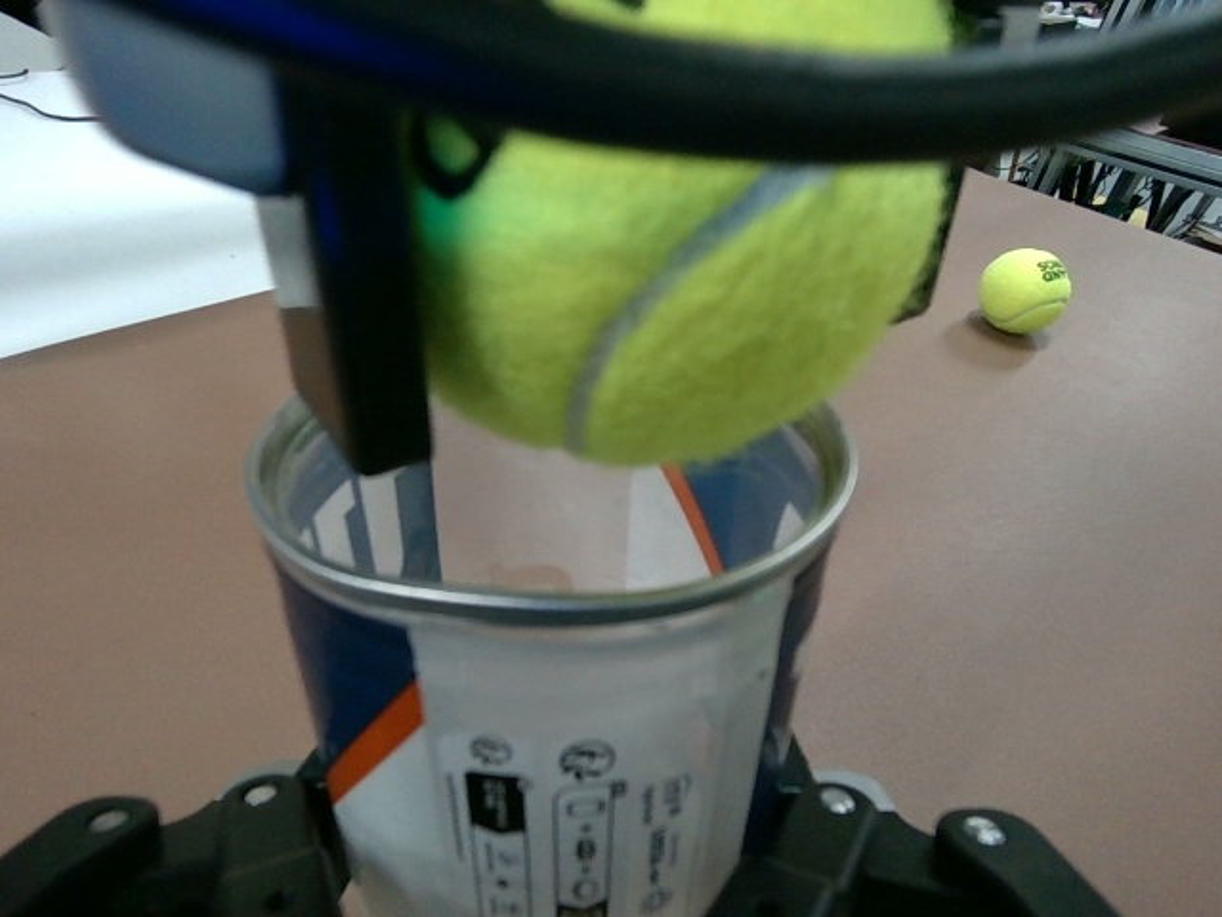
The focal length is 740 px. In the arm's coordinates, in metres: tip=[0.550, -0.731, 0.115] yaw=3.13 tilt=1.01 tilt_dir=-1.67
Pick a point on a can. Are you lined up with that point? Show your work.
Can: at (548, 640)
Where the gripper would land if lowered vertically: below the picture
Gap right in the picture ≈ -0.008 m
Gap up in the picture ≈ -0.043 m (measured parallel to the ground, though from here the point appears above the landing spot)
Picture right, in the arm's axes = (cos(yaw), sin(yaw)) = (cos(3.13), sin(3.13)) = (-1.000, 0.012)
Picture up, in the arm's axes = (-sin(yaw), cos(yaw)) = (-0.012, -1.000)
Move = gap right · picture right + gap up · picture up = -0.008 · (-1.000, 0.012) + (-0.043) · (-0.012, -1.000) = (0.009, 0.043) m
Goal = tip + move = (0.550, -0.731) + (0.009, 0.043) = (0.559, -0.688) m
Distance to move = √(0.009² + 0.043²) = 0.044 m
Lined up (within 0.02 m)? 0.044 ≥ 0.02, so no
